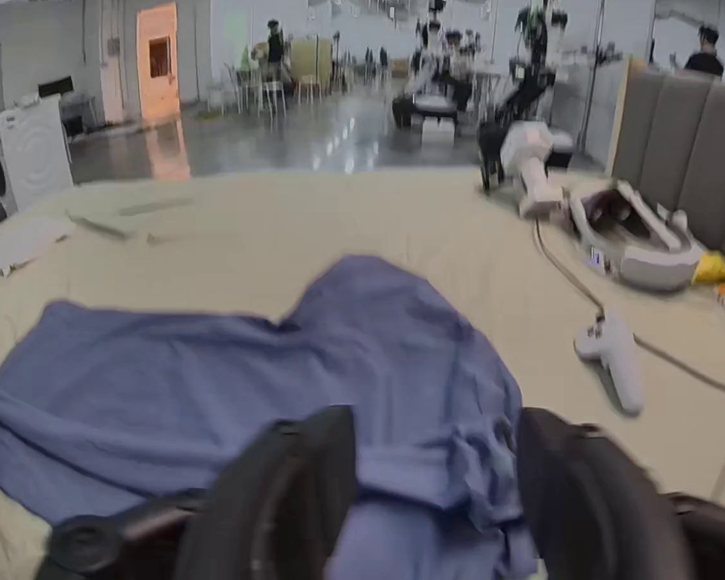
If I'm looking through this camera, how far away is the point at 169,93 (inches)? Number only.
228.0
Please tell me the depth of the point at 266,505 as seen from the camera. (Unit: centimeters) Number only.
6.8
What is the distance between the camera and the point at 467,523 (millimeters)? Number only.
224
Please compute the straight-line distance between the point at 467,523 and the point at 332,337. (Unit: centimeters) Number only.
22.7
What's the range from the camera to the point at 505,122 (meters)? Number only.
2.268
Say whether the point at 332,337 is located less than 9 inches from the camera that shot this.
No.
